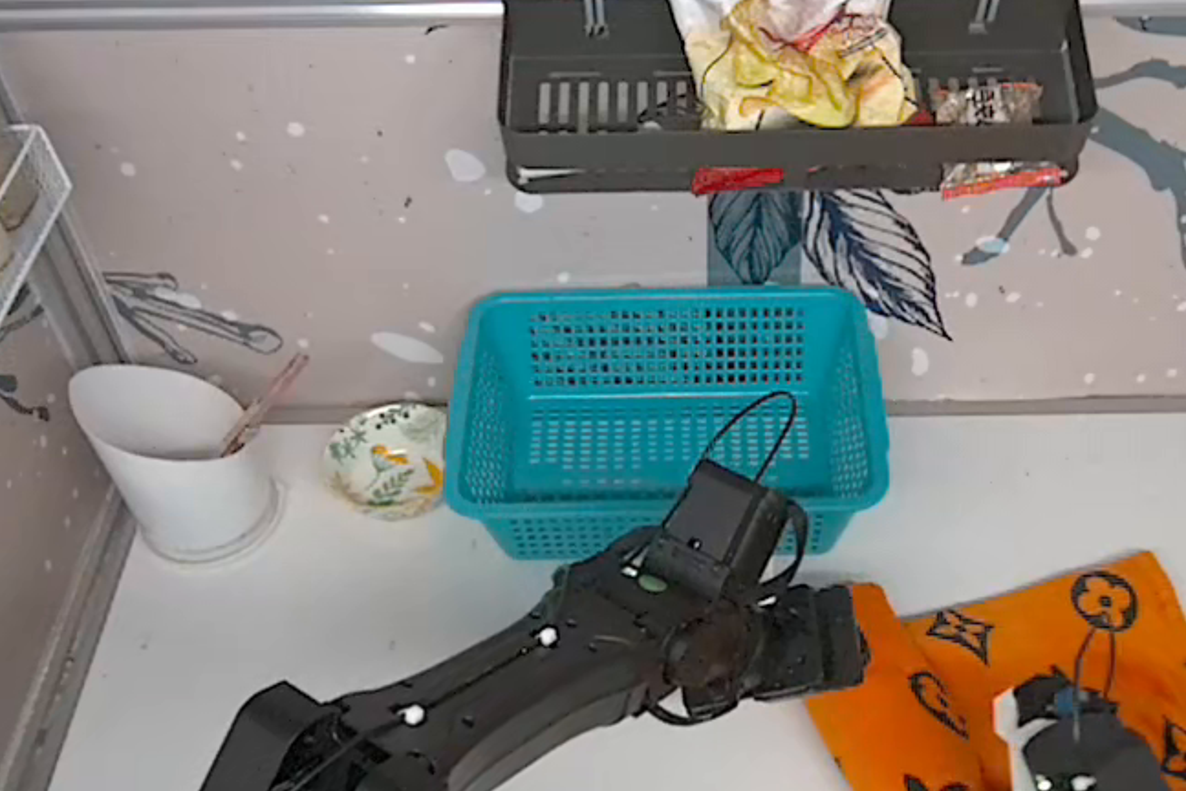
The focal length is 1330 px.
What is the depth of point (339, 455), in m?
1.155
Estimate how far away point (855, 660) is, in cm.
84.7
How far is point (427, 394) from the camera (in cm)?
126.3
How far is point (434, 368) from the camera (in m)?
1.243
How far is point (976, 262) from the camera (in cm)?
118.8
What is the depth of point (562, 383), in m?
1.236
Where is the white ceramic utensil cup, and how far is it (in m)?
(180, 447), 1.108 m
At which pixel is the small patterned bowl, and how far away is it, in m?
(390, 462), 1.189 m
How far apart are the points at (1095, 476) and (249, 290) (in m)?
0.777
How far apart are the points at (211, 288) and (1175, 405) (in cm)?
90.1
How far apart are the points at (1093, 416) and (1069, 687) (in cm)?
49.5
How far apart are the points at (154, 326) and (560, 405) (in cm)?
37.5
